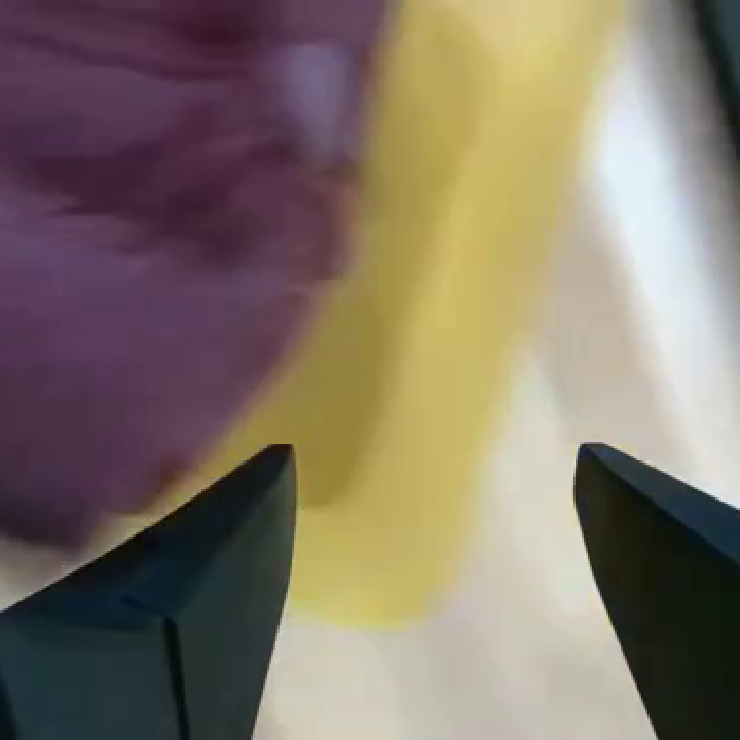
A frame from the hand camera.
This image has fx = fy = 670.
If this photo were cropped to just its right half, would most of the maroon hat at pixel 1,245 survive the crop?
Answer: No
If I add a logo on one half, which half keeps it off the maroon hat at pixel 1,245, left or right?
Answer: Right
